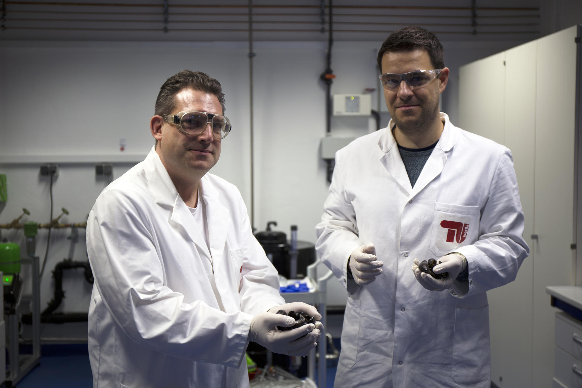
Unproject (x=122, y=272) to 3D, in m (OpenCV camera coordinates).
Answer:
(-0.38, 0.18, 0.95)

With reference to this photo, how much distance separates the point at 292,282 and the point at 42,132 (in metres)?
2.33

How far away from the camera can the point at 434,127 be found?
1.41 m

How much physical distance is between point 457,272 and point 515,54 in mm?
1791

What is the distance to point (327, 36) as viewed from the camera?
3.27 m

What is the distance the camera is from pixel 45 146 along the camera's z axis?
3.21 meters

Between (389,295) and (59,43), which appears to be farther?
(59,43)

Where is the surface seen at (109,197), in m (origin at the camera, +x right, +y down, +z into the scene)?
(-0.44, 0.01, 1.01)

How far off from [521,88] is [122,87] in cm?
275

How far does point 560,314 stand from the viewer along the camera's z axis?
6.25 ft

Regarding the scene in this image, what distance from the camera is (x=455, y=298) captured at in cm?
129

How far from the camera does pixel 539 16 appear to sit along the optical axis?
323 centimetres

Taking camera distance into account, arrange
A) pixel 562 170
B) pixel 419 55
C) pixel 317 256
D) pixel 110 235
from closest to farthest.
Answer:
1. pixel 110 235
2. pixel 419 55
3. pixel 562 170
4. pixel 317 256

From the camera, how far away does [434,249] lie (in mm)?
1300

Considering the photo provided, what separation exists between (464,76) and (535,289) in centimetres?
150

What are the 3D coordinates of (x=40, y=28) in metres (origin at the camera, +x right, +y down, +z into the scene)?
(-1.89, -1.25, 3.13)

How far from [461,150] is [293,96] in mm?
2098

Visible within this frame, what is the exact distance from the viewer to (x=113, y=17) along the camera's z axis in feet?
10.4

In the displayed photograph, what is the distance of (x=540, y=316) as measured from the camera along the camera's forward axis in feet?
7.24

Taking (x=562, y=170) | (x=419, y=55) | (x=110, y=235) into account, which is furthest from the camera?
(x=562, y=170)

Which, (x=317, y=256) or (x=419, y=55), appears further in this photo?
(x=317, y=256)

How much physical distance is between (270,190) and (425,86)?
2.14 meters

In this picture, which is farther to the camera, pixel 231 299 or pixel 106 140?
pixel 106 140
